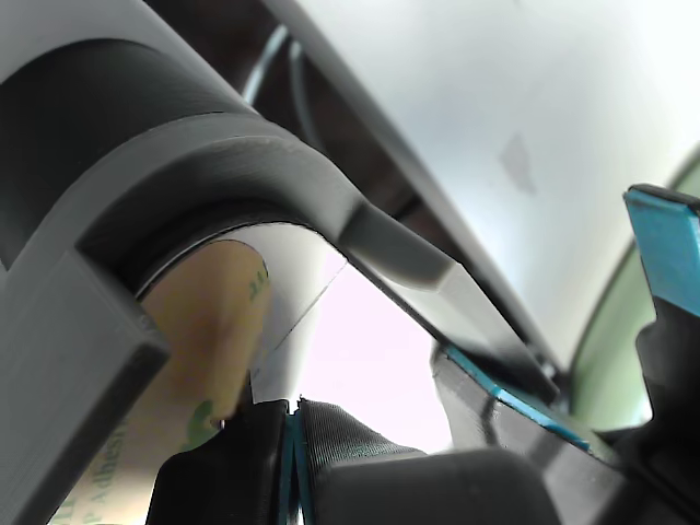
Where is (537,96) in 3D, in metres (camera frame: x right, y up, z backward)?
(0.081, 0.085, -0.332)

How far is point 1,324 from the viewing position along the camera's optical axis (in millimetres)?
93

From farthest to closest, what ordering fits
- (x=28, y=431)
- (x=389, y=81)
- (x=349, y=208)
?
(x=389, y=81), (x=349, y=208), (x=28, y=431)

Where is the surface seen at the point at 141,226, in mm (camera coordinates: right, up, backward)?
(-31, 7, -101)

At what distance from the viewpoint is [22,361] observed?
3.50 inches

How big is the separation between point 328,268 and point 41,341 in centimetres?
5.1

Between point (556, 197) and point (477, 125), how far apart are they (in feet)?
0.322

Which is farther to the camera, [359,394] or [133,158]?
[359,394]

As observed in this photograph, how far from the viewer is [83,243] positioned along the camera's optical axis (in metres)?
0.095

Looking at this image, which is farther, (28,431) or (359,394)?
(359,394)

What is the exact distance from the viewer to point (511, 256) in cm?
39.3

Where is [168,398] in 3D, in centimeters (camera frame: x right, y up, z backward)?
(-3.0, -1.8, -11.2)

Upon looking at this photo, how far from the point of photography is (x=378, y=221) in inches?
5.09

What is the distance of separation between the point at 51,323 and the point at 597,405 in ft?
1.731

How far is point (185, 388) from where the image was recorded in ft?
0.374

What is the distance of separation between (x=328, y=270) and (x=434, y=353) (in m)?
0.050

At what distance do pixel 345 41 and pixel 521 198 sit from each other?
156mm

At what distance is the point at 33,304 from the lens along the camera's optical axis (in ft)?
0.301

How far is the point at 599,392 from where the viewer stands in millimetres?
551

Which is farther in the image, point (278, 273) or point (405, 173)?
point (405, 173)

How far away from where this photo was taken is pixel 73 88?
12.0 cm

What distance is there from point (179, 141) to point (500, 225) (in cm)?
28.4

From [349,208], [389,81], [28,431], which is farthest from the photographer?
[389,81]
